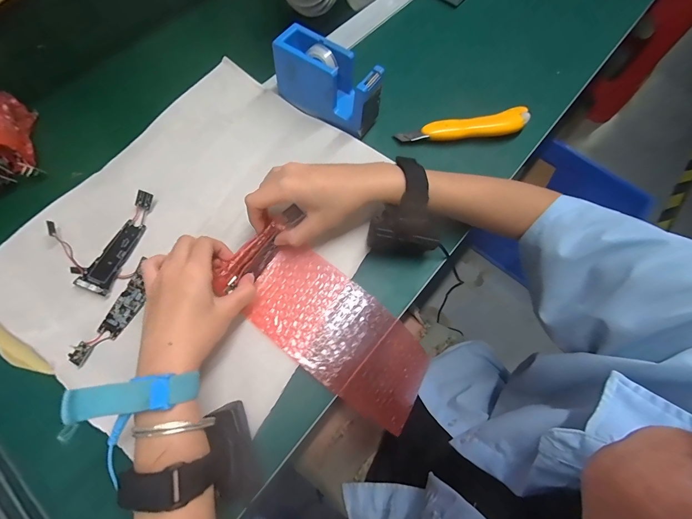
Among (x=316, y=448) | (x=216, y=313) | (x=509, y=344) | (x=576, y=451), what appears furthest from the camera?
(x=509, y=344)

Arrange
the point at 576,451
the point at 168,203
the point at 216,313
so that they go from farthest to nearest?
the point at 168,203, the point at 216,313, the point at 576,451

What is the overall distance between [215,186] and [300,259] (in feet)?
0.48

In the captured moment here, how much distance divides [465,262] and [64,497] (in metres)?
1.13

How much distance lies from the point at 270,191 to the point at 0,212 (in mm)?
349

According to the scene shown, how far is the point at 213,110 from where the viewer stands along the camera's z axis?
0.41 meters

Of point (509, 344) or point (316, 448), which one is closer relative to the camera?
point (316, 448)

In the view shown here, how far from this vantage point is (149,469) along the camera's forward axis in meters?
0.21

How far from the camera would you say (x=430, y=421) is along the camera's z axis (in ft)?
1.43

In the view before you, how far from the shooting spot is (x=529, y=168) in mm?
1170

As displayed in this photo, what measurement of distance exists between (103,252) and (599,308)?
0.47 meters

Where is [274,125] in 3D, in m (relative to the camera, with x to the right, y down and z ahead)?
(-0.093, -0.175, 0.412)

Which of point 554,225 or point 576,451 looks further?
point 554,225

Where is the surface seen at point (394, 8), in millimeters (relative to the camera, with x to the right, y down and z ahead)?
(84, -438, 552)

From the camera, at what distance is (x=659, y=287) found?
0.22 metres

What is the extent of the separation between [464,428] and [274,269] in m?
0.31

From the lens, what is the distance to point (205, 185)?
38.0 cm

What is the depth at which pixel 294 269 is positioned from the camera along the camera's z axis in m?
0.34

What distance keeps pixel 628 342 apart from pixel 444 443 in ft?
0.86

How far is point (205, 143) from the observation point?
39.5 cm

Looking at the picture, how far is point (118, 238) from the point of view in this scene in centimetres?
34.1

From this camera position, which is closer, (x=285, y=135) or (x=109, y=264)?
(x=109, y=264)

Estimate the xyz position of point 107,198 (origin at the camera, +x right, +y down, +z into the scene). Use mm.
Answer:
(-263, -67, 348)
